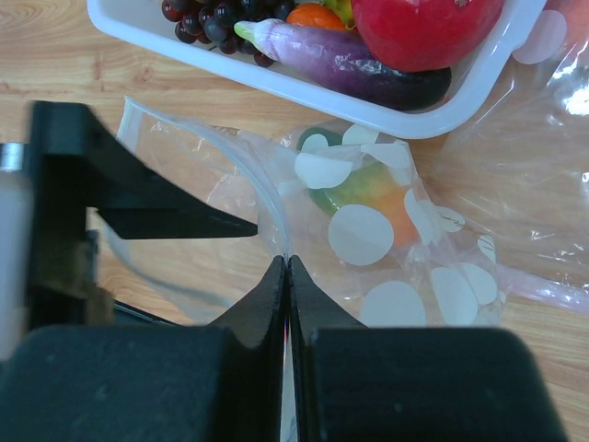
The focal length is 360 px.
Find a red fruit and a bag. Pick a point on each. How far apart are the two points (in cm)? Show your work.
Red fruit: at (414, 36), depth: about 17.2 cm
Bag: at (369, 262), depth: about 18.9 cm
Offset across the image: about 11.4 cm
Depth offset = 18.9 - 17.2 = 1.7 cm
Distance = sqrt(offset across the image^2 + depth offset^2) = sqrt(11.4^2 + 1.7^2) = 11.5 cm
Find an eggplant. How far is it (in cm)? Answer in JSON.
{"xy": [334, 59], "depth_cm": 25.0}
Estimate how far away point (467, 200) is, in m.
0.273
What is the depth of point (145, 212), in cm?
15.8
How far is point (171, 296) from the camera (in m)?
0.383
